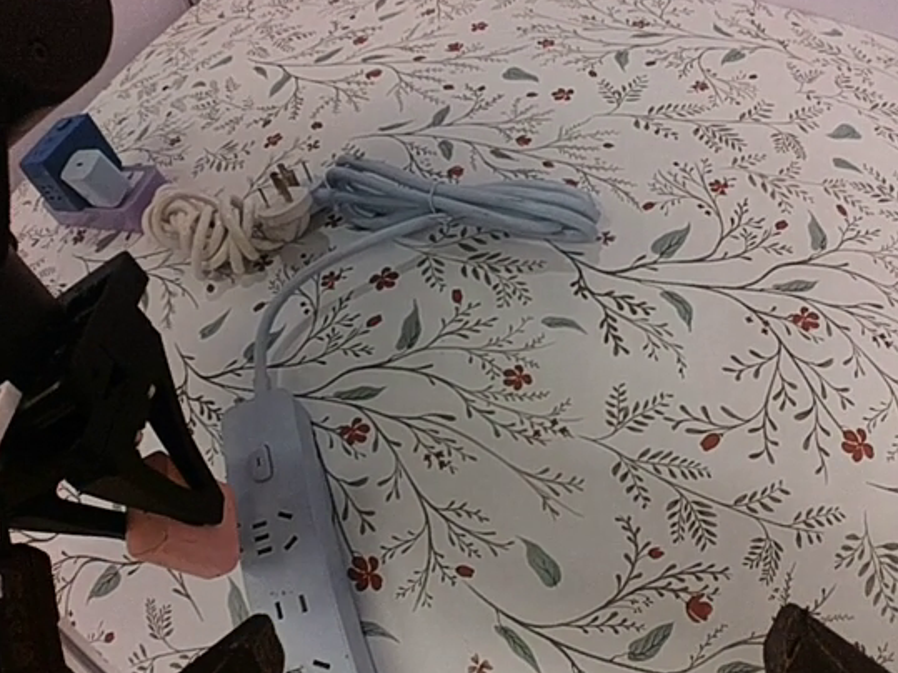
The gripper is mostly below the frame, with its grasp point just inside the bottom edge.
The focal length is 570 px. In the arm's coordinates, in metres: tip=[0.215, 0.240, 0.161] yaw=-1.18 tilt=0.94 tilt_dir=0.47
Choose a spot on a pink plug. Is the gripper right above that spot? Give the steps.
Pink plug: at (205, 552)
Where the gripper would land: (563, 648)
Error right in the picture ~ -0.135 m
Error up in the picture ~ 0.031 m
Picture right, in the arm's axes = (cos(yaw), sin(yaw)) = (cos(-1.18), sin(-1.18)) = (0.381, -0.925)
Picture up, in the arm's axes = (-sin(yaw), cos(yaw)) = (0.925, 0.381)
Move = error right * picture right + error up * picture up = -0.135 * (0.381, -0.925) + 0.031 * (0.925, 0.381) = (-0.023, 0.137) m
Target = tip + move = (0.215, 0.240) + (-0.023, 0.137) = (0.192, 0.377) m
Length of the move = sqrt((-0.023)**2 + 0.137**2) = 0.139 m
Lined up (within 0.02 m)? 0.139 >= 0.02, so no
